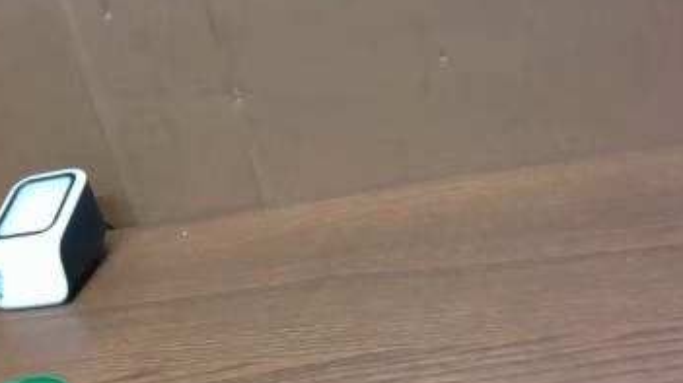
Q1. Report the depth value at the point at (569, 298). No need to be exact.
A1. Its depth is about 43 cm.

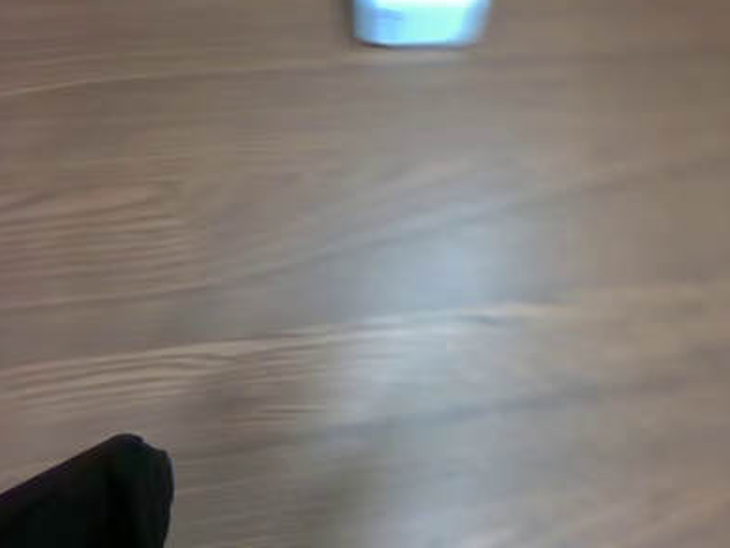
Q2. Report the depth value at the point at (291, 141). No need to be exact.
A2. Its depth is about 49 cm.

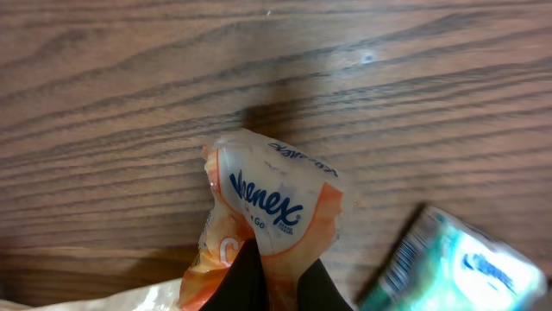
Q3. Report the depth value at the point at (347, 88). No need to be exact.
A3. Its depth is about 14 cm.

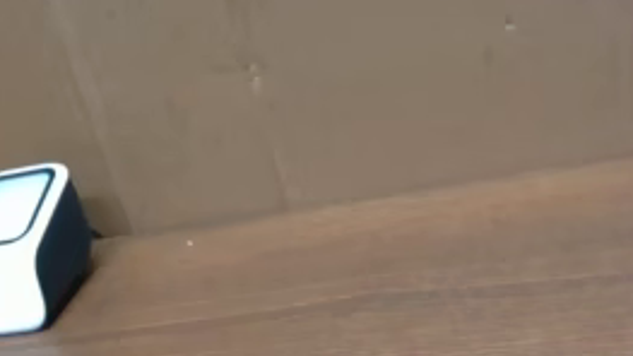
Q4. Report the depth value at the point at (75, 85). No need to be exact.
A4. Its depth is about 65 cm.

